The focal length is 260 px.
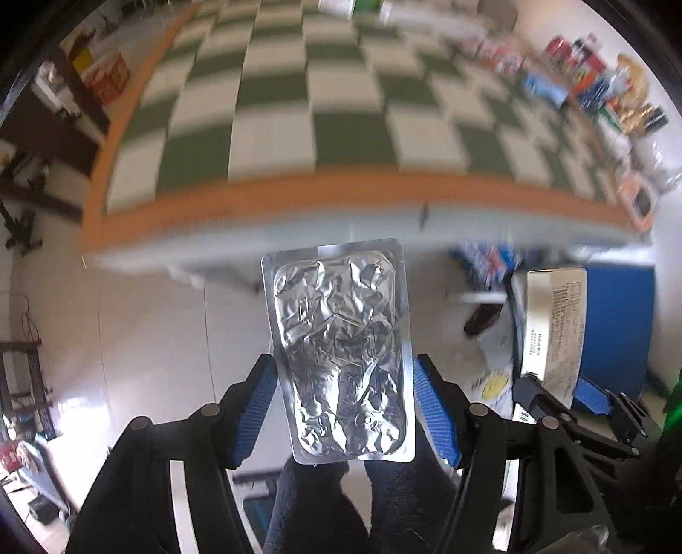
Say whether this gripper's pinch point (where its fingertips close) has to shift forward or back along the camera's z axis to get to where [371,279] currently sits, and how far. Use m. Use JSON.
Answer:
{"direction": "back", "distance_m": 0.020}

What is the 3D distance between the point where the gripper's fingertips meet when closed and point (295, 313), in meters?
0.036

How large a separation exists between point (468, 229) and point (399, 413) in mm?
210

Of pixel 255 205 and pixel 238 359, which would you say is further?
pixel 238 359

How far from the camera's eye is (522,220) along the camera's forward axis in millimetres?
240

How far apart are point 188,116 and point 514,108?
0.451m

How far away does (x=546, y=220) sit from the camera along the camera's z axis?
24.6 centimetres

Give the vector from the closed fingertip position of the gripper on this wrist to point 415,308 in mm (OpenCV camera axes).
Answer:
(270, 35, 825)

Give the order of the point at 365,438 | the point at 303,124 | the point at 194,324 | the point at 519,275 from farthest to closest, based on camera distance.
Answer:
the point at 194,324
the point at 519,275
the point at 303,124
the point at 365,438

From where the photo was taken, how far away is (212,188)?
0.624 ft

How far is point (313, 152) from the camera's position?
0.679 feet

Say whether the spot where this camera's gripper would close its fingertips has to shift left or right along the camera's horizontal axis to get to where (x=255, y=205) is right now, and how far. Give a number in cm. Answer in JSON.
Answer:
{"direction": "left", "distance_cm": 7.1}

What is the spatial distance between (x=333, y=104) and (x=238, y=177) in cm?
12.5

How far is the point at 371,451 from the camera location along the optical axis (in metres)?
0.115

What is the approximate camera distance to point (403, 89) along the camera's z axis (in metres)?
0.235

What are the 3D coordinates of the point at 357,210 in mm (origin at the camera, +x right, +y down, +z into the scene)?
(11, -64, 205)

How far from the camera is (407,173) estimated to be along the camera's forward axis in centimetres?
21.7

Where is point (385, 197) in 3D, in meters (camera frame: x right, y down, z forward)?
(0.035, -0.078, 0.210)

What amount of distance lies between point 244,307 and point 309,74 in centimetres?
78.4

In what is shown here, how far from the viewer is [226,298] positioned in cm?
86.6

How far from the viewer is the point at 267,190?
19.6 centimetres

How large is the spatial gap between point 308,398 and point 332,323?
40mm

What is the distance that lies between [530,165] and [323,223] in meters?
0.285

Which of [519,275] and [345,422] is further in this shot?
[519,275]

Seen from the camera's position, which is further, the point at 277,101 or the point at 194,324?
the point at 194,324

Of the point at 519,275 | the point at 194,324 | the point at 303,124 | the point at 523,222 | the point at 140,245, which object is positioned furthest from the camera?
the point at 194,324

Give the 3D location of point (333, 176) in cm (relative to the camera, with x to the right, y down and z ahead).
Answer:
(-0.9, -9.6, 20.6)
